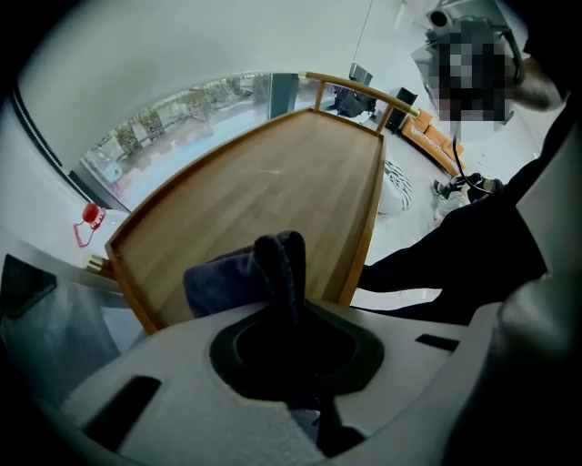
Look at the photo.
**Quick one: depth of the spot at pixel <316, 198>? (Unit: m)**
~0.199 m

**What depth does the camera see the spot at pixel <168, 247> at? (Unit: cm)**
~13.6 cm

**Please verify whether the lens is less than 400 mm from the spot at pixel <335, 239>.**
yes

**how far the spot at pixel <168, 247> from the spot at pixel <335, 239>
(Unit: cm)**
~20.9 cm

